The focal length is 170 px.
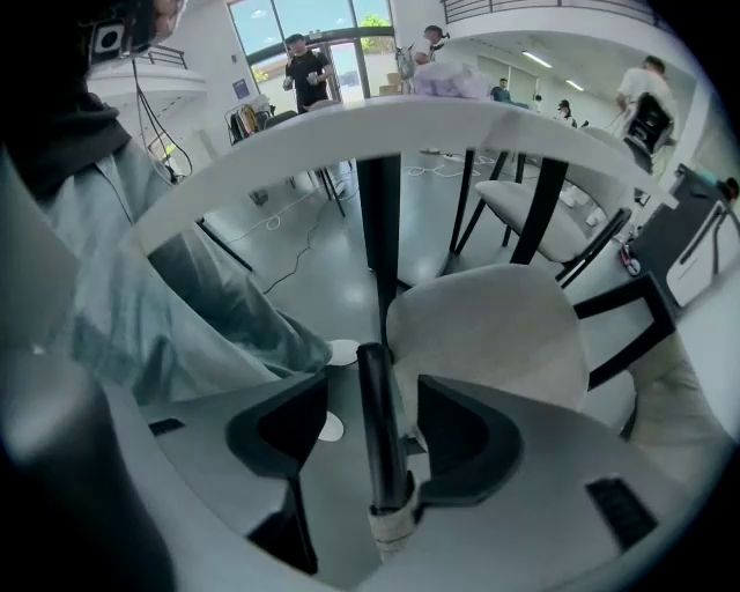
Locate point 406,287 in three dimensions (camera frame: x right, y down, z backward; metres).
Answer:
(0.155, -0.020, -0.776)

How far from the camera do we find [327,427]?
1.917 feet

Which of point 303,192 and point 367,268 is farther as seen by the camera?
point 303,192

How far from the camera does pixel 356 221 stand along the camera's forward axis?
44.85 inches

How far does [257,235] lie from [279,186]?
91.0cm

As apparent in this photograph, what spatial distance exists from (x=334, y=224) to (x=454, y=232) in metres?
0.79

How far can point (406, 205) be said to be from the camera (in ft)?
3.58

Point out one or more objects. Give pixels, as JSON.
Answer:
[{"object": "seat", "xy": [486, 335]}]

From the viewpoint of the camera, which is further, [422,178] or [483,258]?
[422,178]

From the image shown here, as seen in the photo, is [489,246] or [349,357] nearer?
[349,357]

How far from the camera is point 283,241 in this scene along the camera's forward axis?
1.20 metres

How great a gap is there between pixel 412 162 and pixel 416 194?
0.57 m

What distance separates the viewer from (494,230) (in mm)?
893

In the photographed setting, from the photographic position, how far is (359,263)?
0.95 meters

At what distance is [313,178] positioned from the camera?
64.98 inches

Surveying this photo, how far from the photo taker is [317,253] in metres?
1.06

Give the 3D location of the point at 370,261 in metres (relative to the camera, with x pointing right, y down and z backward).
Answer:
(-0.008, -0.151, -0.868)

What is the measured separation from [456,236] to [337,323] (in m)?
0.71
